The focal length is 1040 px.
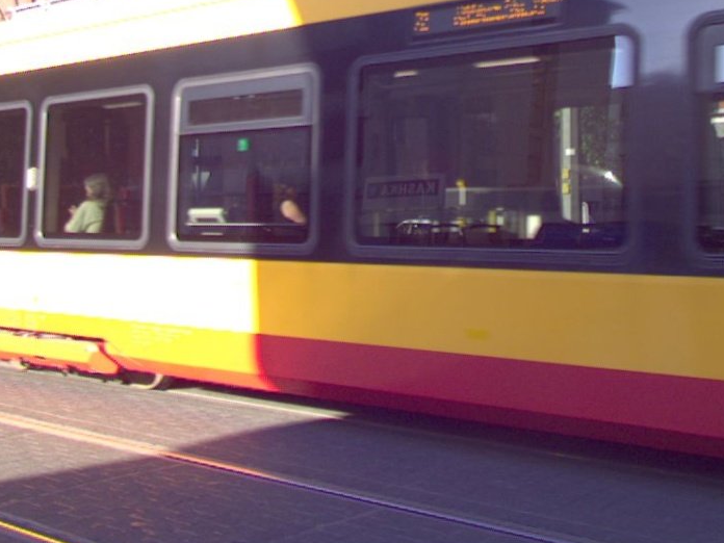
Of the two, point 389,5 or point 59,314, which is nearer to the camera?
point 389,5

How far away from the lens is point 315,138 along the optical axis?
806 centimetres

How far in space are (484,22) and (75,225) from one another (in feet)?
13.7

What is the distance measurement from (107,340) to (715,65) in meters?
5.20

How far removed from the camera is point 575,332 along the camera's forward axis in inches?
227

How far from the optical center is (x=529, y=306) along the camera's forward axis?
19.5 feet

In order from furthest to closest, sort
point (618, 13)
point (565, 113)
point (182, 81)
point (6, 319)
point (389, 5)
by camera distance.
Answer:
point (6, 319), point (565, 113), point (182, 81), point (389, 5), point (618, 13)

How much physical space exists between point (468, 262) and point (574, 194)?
85.5 inches

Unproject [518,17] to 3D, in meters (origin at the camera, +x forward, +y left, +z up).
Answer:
(6.03, -0.93, 1.46)

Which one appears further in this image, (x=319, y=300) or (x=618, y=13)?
(x=319, y=300)

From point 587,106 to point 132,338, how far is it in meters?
4.03

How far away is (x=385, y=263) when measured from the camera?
6581 mm

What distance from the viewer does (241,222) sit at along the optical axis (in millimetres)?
7467

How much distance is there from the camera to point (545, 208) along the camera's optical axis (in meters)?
7.91

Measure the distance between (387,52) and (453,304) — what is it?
164 cm

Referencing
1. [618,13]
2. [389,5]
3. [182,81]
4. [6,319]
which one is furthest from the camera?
[6,319]

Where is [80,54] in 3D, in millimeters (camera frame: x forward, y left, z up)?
(8652, 2368, 1783)

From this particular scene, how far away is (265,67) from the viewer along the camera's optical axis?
7429 mm

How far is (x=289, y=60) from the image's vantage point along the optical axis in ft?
23.9

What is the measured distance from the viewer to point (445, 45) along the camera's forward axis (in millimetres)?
6308

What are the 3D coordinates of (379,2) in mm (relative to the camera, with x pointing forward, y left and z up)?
(6629, -112, 1694)

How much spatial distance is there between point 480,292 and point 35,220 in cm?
567

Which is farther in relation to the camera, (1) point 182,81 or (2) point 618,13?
(1) point 182,81
